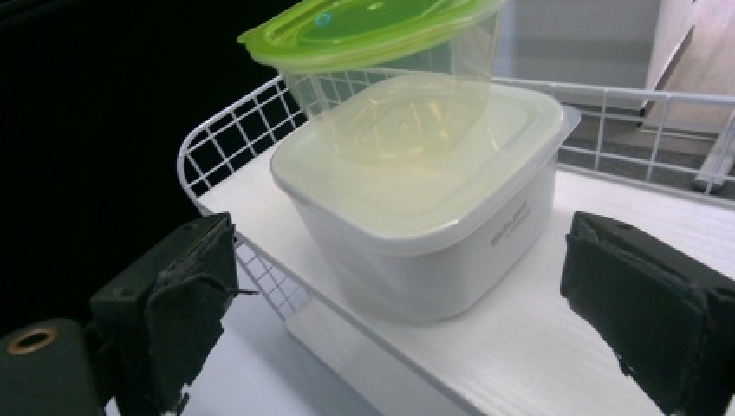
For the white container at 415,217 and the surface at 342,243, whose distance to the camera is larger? the surface at 342,243
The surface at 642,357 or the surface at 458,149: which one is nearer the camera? the surface at 642,357
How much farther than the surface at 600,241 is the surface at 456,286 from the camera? 7.6 cm
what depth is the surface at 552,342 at 15.5 cm
